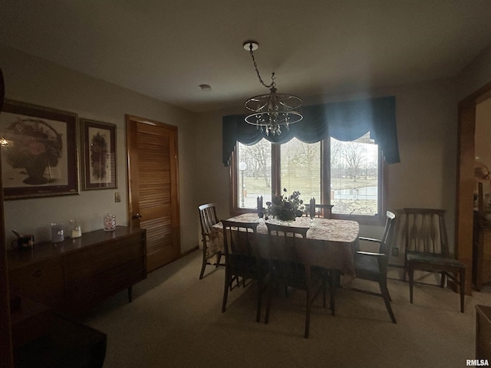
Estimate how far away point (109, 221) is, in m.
2.740
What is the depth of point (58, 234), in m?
2.275
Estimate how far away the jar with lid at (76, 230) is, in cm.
246.1
